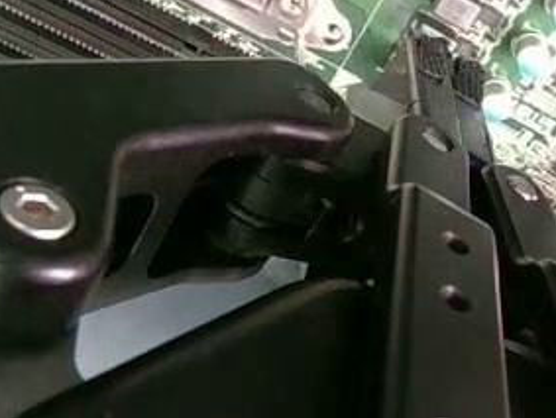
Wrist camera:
Q1. Give the depth of the surface at (458, 171) relative to the camera.
A1. Approximately 5.0 inches

Q2. Give the depth of the surface at (116, 403) relative to the camera.
A2. Approximately 2.7 inches

Q3. What's the depth of the surface at (201, 364) in this frame?
A3. Approximately 3.0 inches

Q4. how far away is the surface at (160, 89) from the camera in this shot
A4. Approximately 4.2 inches

Q5. Measure the straight-line distance from the surface at (118, 277) to the surface at (201, 364).
A5. Approximately 1.2 inches

